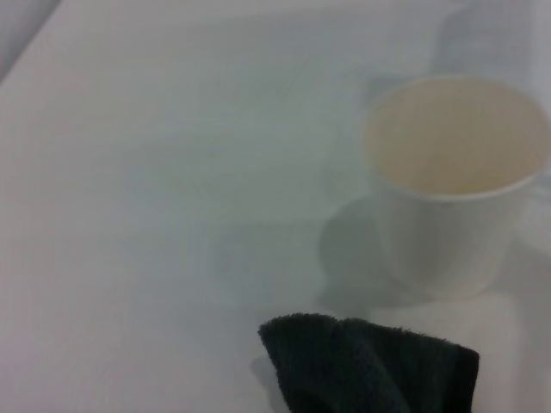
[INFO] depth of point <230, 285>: 27.1 cm
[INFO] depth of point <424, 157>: 25.0 cm
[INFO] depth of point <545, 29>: 37.2 cm
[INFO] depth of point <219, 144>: 34.8 cm
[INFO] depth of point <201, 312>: 26.3 cm
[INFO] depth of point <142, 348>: 25.6 cm
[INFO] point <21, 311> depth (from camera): 28.3 cm
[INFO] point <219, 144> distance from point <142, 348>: 14.7 cm
